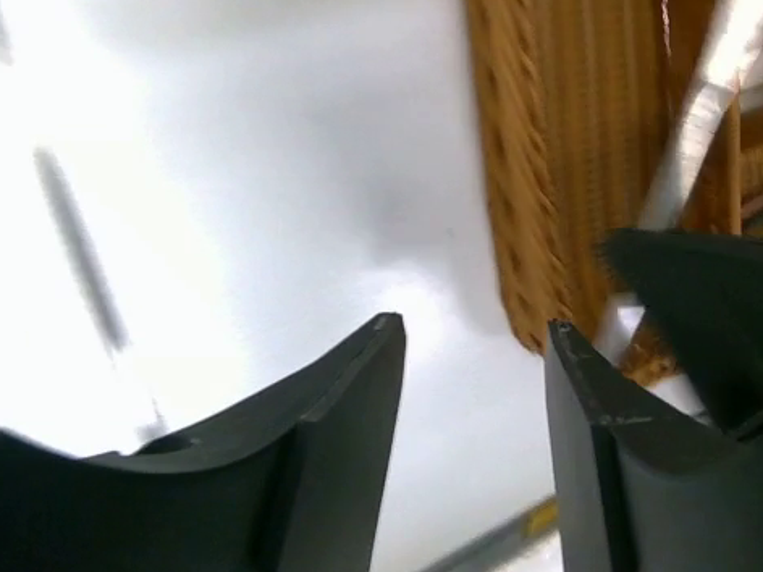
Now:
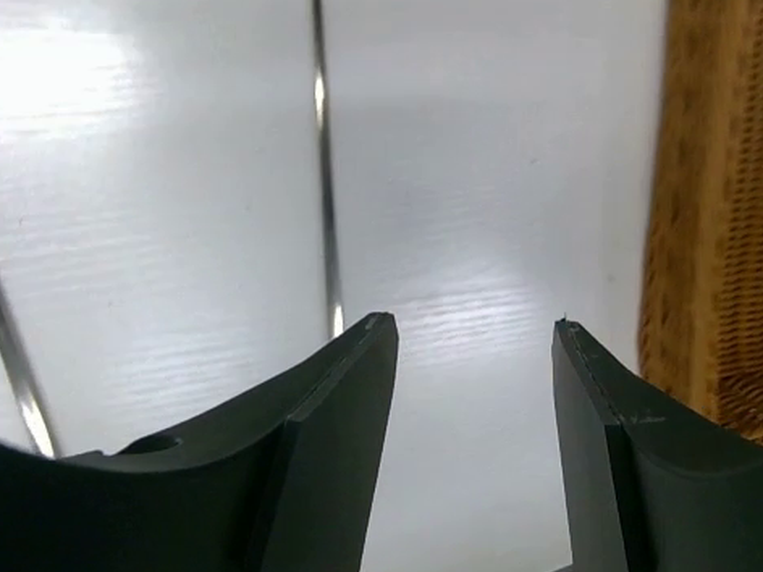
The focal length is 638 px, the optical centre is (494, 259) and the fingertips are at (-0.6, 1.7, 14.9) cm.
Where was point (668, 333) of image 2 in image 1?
[522, 282]
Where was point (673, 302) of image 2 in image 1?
[519, 249]
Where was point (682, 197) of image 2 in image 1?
[503, 135]
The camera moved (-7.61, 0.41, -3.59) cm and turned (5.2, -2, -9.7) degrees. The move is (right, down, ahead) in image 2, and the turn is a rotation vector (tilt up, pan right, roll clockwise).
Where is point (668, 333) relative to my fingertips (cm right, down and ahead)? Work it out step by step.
Same point in image 1: (522, 282)
Lens distortion: small
Without the rotation = (522, 282) rotated by (-5.2, 2, 9.7) degrees = (535, 347)
Disparity in x = 535 − 668 = -133 px
Pixels from centre = 535 − 494 = 41 px
Depth = (focal length × move right − pixels from centre × move ahead) / disparity = (638 × (-7.61) − 41 × (-3.59)) / (-133) = (-4855.18 − (-147.19)) / (-133) = -4707.99 / (-133) = 35.4 cm
Right of the camera = (x − centre x) × depth / focal length = (668 − 494) × 35.4 / 638 = 9.7 cm
Down from the camera = (y − centre y) × depth / focal length = (333 − 259) × 35.4 / 638 = 4.1 cm
From the fingertips = (right, down, depth) − fingertips = (9.7, 4.1, 35.4) − (-0.6, 1.7, 14.9) = (10.3, 2.4, 20.5) cm
Between the fingers? no
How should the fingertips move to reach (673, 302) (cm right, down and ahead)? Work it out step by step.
Same point in image 1: (519, 249)
Lens distortion: small
Without the rotation = (519, 249) rotated by (-5.2, 2, 9.7) degrees = (538, 313)
Disparity in x = 538 − 673 = -135 px
Pixels from centre = 538 − 494 = 44 px
Depth = (focal length × move right − pixels from centre × move ahead) / disparity = (638 × (-7.61) − 44 × (-3.59)) / (-135) = (-4855.18 − (-157.96)) / (-135) = -4697.22 / (-135) = 34.8 cm
Right of the camera = (x − centre x) × depth / focal length = (673 − 494) × 34.8 / 638 = 9.8 cm
Down from the camera = (y − centre y) × depth / focal length = (302 − 259) × 34.8 / 638 = 2.3 cm
From the fingertips = (right, down, depth) − fingertips = (9.8, 2.3, 34.8) − (-0.6, 1.7, 14.9) = (10.4, 0.6, 19.9) cm
Between the fingers? no
